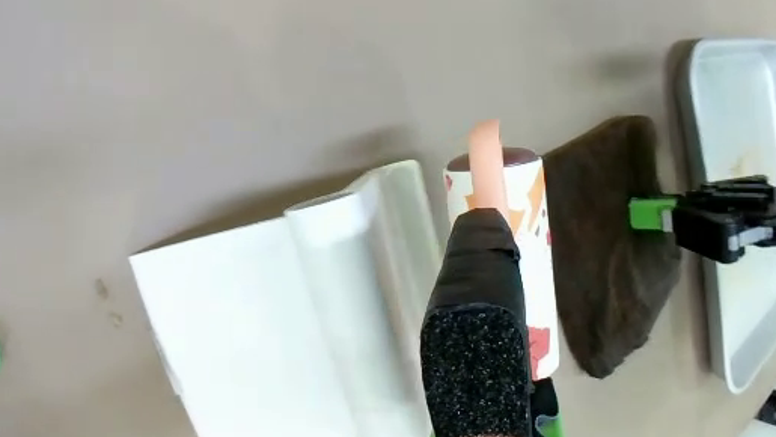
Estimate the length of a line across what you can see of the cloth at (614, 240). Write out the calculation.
True span ≈ 17.2 cm
Opposite edges: (601, 124), (627, 355)
Span in the image = √((627 - 601)² + (355 - 124)²) = 232 px
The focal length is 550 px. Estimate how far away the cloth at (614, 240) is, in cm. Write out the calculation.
Depth = focal length · true span / span in the image = 550 · 17.2 / 232 = 40.8 cm
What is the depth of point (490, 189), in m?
0.16
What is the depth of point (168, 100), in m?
0.21
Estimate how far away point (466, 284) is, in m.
0.10
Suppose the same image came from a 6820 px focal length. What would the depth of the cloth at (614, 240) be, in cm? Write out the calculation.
Depth = focal length · true span / span in the image = 6820 · 17.2 / 232 = 505.6 cm
